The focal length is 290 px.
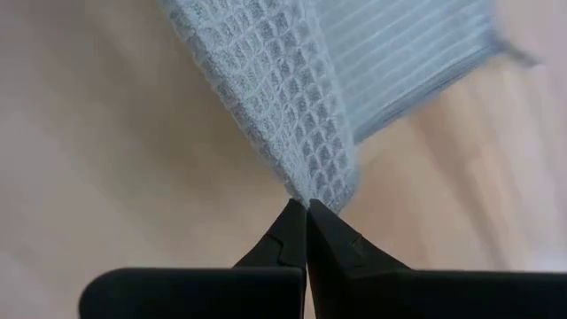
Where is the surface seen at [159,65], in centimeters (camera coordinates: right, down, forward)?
(-5.8, -4.5, 13.4)

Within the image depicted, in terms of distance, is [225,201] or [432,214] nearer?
[225,201]

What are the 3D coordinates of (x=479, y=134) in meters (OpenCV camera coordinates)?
(0.135, -0.018, 0.196)

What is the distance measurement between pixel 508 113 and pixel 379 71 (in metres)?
0.11

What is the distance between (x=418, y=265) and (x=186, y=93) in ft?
0.62

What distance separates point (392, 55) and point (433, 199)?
0.10 meters

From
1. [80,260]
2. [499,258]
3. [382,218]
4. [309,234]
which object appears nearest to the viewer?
[309,234]

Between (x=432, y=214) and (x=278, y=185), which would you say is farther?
(x=432, y=214)

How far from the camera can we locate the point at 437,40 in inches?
6.60

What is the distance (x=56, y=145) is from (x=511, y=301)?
163 millimetres

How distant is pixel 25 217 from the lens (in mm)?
130

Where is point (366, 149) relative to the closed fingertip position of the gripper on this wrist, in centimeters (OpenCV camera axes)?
(3.9, -2.6, 6.4)

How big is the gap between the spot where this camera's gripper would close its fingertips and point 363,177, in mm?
78

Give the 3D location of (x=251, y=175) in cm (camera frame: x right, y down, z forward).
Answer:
(-1.7, 0.8, 15.6)

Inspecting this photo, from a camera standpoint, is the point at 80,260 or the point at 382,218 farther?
the point at 382,218

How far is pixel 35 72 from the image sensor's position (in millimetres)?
122

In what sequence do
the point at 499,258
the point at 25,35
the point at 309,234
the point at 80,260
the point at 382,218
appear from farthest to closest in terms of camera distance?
1. the point at 499,258
2. the point at 382,218
3. the point at 80,260
4. the point at 25,35
5. the point at 309,234

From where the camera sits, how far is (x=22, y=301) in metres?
0.14

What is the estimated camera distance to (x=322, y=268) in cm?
7.7

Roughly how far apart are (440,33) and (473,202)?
120mm

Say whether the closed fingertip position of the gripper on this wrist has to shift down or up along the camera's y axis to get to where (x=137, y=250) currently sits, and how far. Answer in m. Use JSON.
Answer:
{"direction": "down", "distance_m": 0.027}

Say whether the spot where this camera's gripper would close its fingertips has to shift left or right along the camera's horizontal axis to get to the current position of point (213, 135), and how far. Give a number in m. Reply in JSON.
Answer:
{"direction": "left", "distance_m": 0.046}

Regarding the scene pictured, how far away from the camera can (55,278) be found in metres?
0.14

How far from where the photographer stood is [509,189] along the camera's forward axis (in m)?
0.21

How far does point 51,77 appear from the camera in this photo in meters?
0.12

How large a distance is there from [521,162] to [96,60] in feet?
0.91

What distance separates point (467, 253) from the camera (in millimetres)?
213
